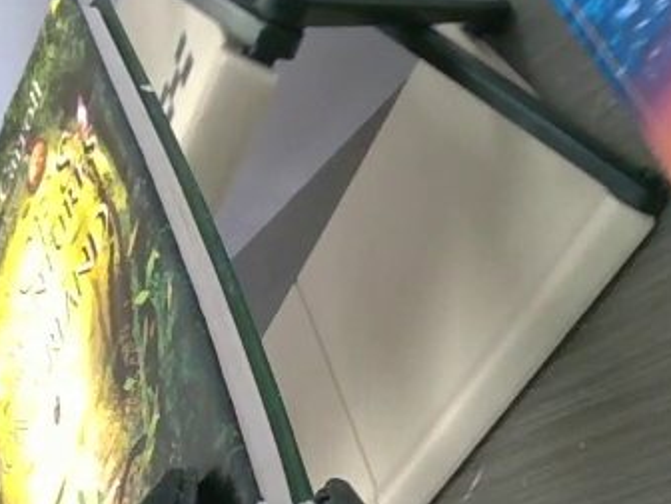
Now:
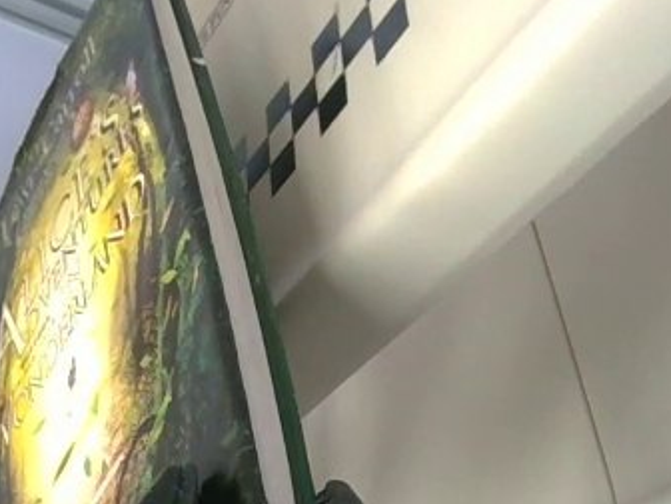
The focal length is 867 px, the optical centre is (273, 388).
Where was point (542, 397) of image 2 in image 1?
[335, 440]
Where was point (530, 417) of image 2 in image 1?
[331, 455]
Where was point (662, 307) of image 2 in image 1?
[384, 359]
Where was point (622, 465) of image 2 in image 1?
[378, 462]
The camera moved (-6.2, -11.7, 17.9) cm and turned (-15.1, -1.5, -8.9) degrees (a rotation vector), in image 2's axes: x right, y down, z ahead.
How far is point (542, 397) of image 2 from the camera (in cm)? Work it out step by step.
Same point in image 1: (335, 440)
Lens distortion: small
With the camera's turn undone = (335, 440) rotated by (15.1, 1.5, 8.9) degrees = (368, 221)
Shift in y = 221 - 397 = -176 px
Pixels from centre = 221 - 388 = -167 px
Depth = (focal length × move down - pixels from centre × move ahead) / shift = (867 × (-11.7) - (-167) × 17.9) / (-176) = (-10143.9 - (-2989.3)) / (-176) = -7154.6 / (-176) = 40.7 cm
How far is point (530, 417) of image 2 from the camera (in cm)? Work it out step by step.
Same point in image 1: (331, 455)
Lens distortion: small
With the camera's turn undone = (331, 455) rotated by (15.1, 1.5, 8.9) degrees = (362, 236)
Shift in y = 236 - 417 = -181 px
Pixels from centre = 236 - 388 = -152 px
Depth = (focal length × move down - pixels from centre × move ahead) / shift = (867 × (-11.7) - (-152) × 17.9) / (-181) = (-10143.9 - (-2720.8)) / (-181) = -7423.1 / (-181) = 41.0 cm
